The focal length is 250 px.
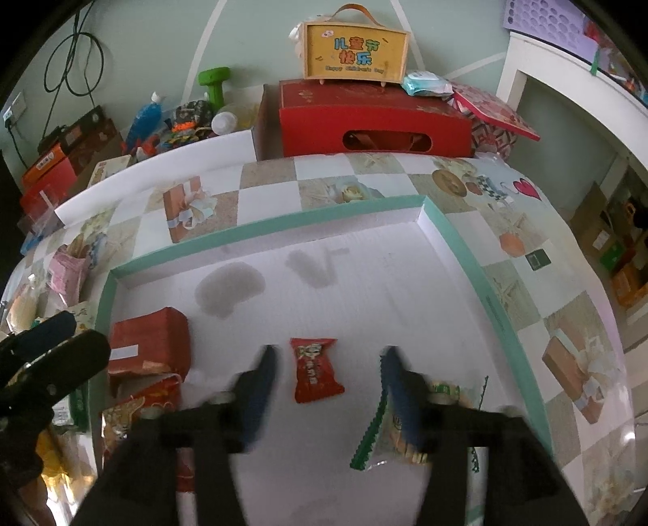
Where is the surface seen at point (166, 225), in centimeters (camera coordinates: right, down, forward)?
(-16.9, -6.2, 21.5)

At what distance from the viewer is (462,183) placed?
0.253 m

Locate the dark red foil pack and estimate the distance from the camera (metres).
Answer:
(150, 344), 0.129 metres

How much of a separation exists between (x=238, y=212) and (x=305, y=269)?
0.096 m

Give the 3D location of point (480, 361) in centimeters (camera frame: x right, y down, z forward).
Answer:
(10.9, 5.5, 14.8)

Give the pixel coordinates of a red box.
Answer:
(373, 121)

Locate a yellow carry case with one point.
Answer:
[354, 49]

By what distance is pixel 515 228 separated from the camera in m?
0.206

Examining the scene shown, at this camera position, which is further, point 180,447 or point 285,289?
point 285,289

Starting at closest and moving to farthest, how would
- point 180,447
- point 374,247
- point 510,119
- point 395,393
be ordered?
point 180,447 → point 395,393 → point 374,247 → point 510,119

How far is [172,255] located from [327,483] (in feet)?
0.651

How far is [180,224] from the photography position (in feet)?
0.709

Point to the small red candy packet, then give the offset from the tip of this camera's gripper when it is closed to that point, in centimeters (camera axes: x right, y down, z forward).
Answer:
[316,370], offset (-0.8, 1.2, 0.7)

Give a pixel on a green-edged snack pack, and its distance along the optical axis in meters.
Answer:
(397, 441), 0.110 meters

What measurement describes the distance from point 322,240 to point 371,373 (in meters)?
0.112

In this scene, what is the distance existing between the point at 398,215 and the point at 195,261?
0.586 ft

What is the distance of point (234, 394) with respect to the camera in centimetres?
8.2

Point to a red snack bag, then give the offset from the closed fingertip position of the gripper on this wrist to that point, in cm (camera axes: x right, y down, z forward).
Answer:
(134,409), offset (-10.6, 3.0, -3.8)

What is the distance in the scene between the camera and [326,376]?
0.137 m

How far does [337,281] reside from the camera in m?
0.185

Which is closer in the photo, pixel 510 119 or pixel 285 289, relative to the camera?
pixel 285 289

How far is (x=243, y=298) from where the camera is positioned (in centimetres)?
17.6

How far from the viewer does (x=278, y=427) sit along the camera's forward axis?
0.131 m
